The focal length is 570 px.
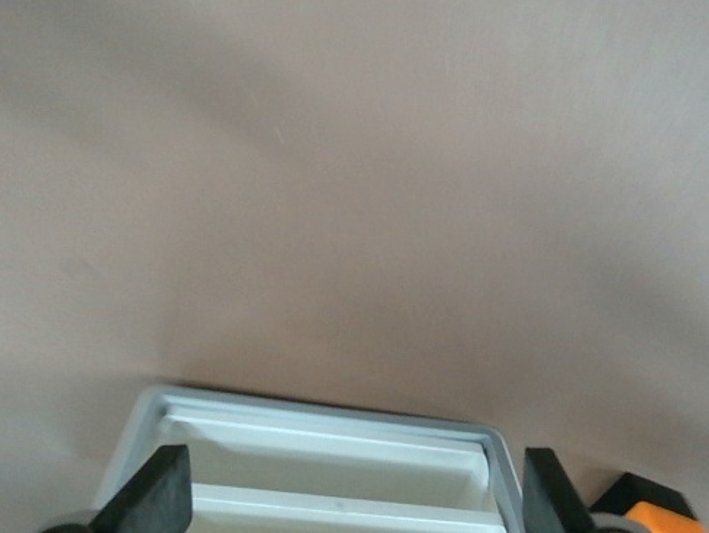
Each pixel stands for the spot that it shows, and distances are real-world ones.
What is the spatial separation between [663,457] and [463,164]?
0.33 metres

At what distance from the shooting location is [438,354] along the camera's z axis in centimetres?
42.7

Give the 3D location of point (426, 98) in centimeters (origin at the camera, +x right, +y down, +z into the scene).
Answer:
(4.3, -10.0, 33.4)

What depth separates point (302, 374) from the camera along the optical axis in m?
0.44

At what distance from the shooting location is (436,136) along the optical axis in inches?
13.58

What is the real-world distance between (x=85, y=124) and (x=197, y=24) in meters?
0.09

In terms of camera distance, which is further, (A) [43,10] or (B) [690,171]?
(B) [690,171]

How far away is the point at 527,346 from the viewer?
0.42 m

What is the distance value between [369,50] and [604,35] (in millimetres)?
135

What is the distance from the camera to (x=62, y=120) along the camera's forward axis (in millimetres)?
346

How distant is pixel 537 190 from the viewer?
36.0cm

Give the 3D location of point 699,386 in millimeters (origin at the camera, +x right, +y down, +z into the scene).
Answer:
(280, 97, 439)

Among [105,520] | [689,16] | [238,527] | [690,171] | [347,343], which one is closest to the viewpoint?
[105,520]

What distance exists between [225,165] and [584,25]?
0.748ft

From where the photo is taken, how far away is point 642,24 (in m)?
0.31

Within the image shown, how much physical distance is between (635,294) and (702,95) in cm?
14.3

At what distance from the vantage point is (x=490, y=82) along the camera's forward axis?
1.077 ft

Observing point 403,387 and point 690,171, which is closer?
point 690,171

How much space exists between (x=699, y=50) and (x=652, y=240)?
124mm

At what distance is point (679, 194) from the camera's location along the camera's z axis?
1.177 ft

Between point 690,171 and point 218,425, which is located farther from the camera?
point 218,425

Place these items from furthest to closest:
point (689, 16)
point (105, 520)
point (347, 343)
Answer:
point (347, 343)
point (689, 16)
point (105, 520)

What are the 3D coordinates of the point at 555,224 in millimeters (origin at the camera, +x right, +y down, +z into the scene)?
(135, -29, 372)
